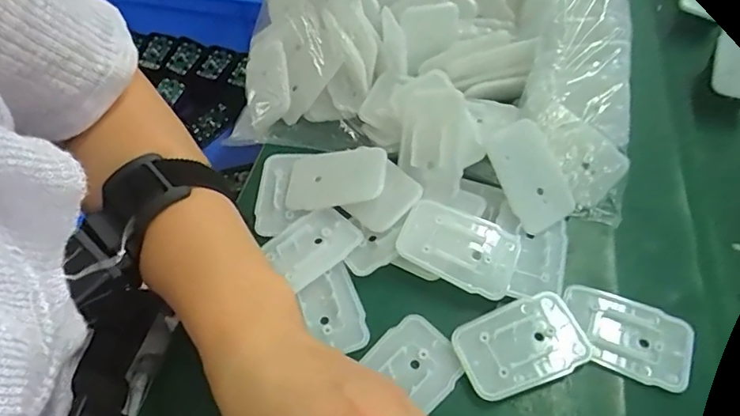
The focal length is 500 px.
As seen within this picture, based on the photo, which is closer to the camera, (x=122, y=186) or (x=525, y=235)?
(x=122, y=186)

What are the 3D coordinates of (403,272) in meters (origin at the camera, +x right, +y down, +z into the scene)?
(0.020, 0.038, 0.299)

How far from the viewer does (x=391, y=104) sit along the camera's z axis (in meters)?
0.340

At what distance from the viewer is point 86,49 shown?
0.247m

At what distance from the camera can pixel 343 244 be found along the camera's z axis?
1.010 ft

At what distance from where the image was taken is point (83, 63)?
0.246m

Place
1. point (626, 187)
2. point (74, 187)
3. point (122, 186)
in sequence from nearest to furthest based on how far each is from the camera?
point (74, 187)
point (122, 186)
point (626, 187)

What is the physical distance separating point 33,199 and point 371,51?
0.238 metres

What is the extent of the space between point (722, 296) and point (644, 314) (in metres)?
0.059

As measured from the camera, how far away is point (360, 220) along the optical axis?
31.6 centimetres

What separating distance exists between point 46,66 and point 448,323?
0.237 metres

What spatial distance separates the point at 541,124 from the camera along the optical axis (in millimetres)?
319

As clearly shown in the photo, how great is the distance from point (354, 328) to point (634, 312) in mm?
156

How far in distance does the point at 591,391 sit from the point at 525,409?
36mm

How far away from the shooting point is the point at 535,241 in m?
0.309

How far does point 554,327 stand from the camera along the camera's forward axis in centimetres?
27.7

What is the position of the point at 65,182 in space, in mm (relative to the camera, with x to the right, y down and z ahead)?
(-99, -8, 163)

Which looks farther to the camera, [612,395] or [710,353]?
[710,353]

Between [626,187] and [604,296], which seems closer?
[604,296]

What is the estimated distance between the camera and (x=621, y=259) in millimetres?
301

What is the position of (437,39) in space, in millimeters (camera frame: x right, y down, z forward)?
(48, -119, 358)

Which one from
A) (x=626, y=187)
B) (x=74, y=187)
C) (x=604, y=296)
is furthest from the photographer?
(x=626, y=187)

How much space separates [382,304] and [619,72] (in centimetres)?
21.2
